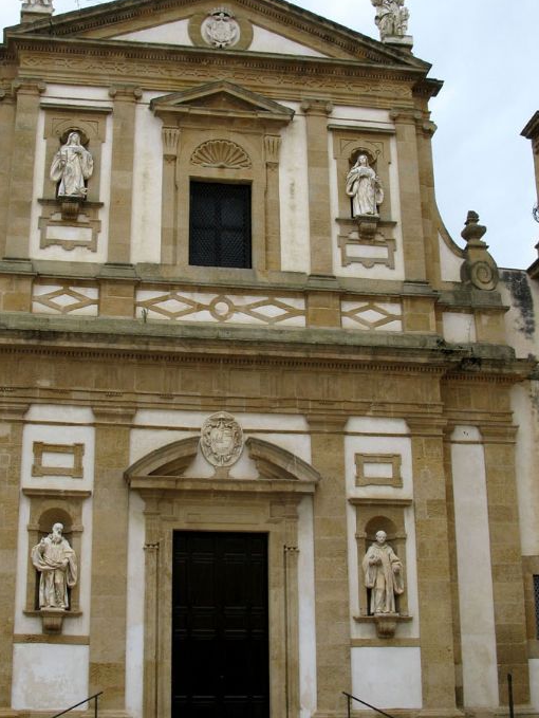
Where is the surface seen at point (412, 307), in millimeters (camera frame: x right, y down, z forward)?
(2376, -862, 19119)

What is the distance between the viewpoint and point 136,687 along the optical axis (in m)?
16.6

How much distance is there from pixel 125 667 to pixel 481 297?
862 cm

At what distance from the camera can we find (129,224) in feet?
61.3

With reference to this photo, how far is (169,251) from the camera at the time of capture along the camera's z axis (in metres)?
18.7

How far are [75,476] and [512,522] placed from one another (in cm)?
707

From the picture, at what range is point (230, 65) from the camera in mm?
19901

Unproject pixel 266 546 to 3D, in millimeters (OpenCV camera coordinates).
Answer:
(-42, 2854, 17630)

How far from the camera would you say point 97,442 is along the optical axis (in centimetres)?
1748

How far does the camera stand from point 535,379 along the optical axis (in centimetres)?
1987

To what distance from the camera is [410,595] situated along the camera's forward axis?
17618 millimetres

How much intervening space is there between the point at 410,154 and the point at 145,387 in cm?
636

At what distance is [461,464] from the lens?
1894 centimetres

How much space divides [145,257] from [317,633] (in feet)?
21.4

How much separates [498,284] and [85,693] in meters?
9.81

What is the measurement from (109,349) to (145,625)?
4163 mm

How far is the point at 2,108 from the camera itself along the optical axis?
19.5 meters

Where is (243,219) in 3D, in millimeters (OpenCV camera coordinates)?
(-441, -2374, 19511)
